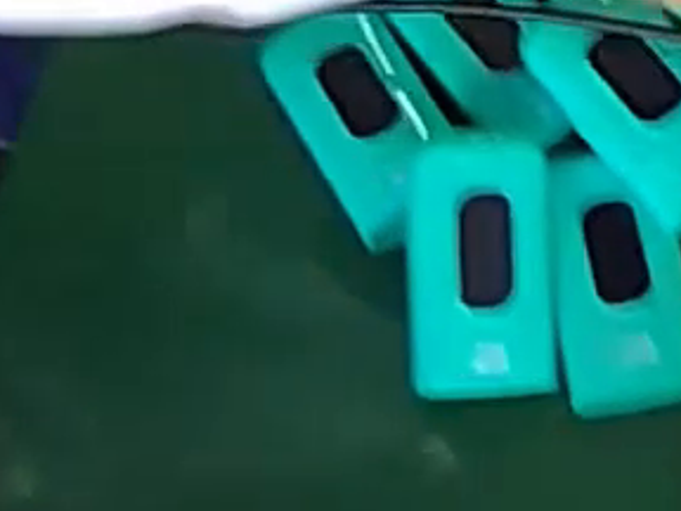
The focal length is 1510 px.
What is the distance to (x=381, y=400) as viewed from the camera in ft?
1.347

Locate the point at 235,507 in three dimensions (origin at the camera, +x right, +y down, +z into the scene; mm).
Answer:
(-27, 66, 402)

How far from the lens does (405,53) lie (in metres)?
0.408

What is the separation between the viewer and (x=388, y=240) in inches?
16.03

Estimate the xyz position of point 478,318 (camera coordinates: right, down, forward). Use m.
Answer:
(0.035, 0.016, 0.378)

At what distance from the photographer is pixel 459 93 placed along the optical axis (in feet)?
1.338

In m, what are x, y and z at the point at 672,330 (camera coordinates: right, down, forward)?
(0.084, 0.019, 0.379)

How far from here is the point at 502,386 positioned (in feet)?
1.243

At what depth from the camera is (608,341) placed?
0.376m

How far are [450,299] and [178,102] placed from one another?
0.371 feet

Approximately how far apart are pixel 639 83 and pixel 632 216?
3.6 centimetres

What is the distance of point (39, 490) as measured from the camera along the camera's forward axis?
41.1 cm

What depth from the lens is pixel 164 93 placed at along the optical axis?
443 millimetres

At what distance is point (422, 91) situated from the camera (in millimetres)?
407
